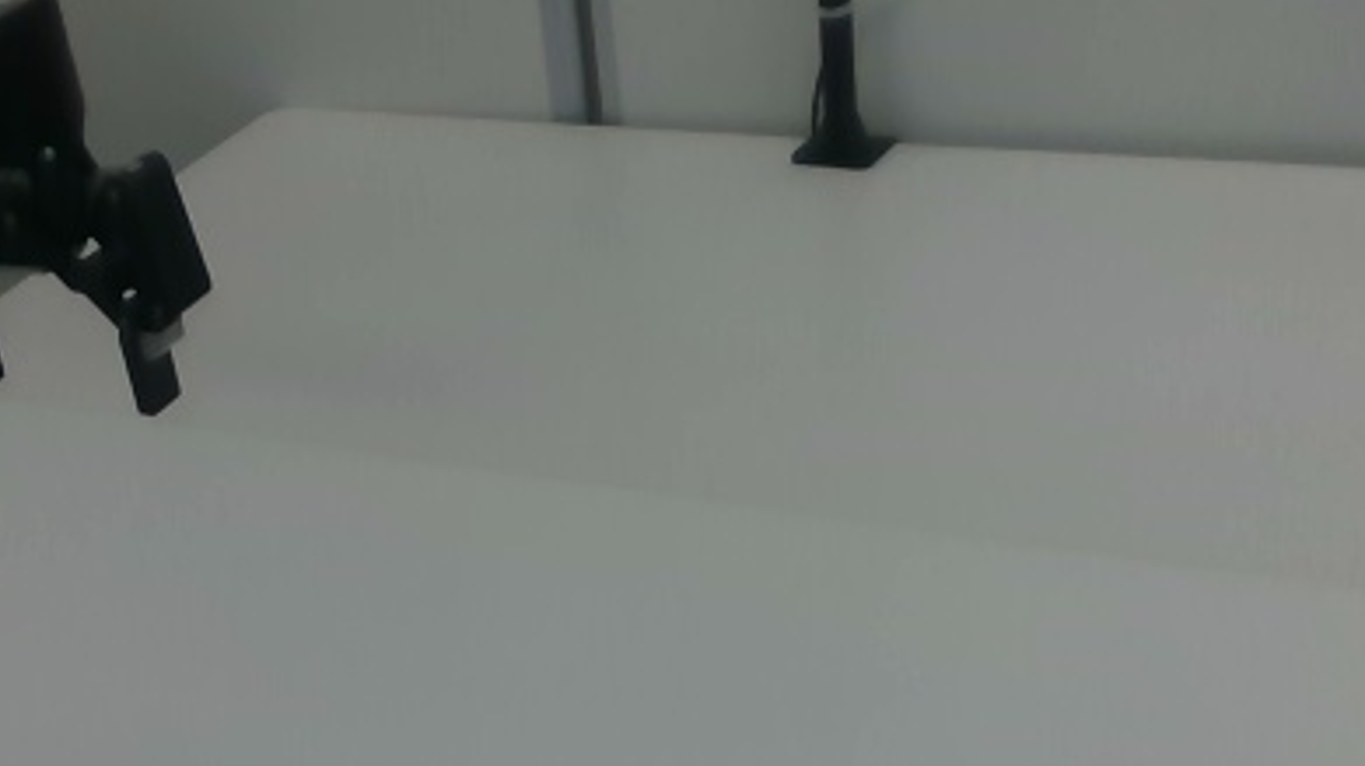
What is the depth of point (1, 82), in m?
0.78
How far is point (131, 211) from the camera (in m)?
0.80
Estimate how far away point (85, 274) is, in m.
0.82
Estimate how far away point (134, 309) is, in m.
0.82
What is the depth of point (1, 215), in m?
0.81
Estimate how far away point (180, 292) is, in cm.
81.9
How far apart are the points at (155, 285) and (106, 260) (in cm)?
3.1
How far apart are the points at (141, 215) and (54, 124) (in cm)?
4.7
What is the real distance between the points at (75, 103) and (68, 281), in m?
0.07
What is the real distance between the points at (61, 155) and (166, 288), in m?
0.06
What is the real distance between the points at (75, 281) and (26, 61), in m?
0.09
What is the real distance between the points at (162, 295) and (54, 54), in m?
0.10
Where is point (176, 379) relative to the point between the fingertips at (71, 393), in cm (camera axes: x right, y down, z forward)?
4.8, -0.3, -2.9
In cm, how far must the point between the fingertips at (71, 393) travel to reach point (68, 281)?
7.0
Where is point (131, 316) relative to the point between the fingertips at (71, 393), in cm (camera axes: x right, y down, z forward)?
3.5, -2.5, -5.6
